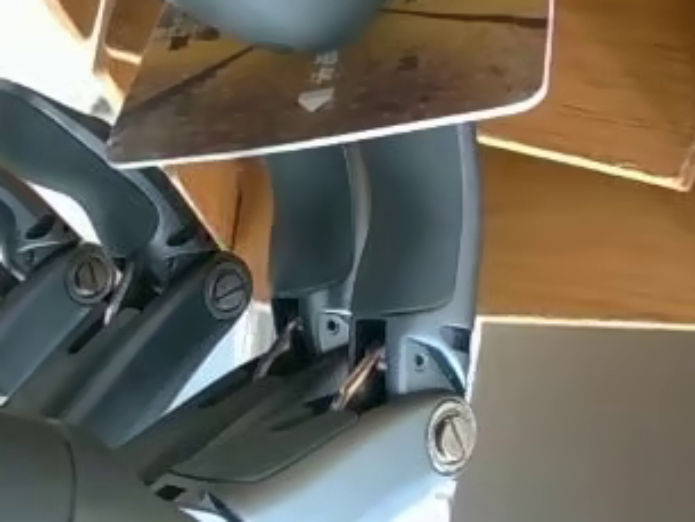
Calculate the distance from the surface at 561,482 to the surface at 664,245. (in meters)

0.098 meters

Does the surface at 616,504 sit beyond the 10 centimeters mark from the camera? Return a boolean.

true

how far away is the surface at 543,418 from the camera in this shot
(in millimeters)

265 millimeters

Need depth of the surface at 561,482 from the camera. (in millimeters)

255 millimeters

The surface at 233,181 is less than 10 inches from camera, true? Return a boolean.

true

